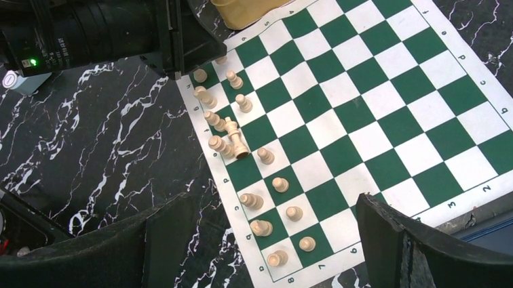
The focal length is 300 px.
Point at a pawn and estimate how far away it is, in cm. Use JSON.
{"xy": [280, 184], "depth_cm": 31.9}
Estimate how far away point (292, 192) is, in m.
0.337
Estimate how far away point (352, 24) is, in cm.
36.8
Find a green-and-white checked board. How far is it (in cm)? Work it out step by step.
Location: (384, 118)
Edges: (217, 184), (479, 59)
Apparent size = √((479 - 217)² + (184 - 59)²) = 290 px
Real size ≈ 33.2 cm
Distance from the camera = focal length × real size / apparent size = 300 × 33.2 / 290 = 34.3 cm
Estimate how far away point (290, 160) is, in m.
0.346
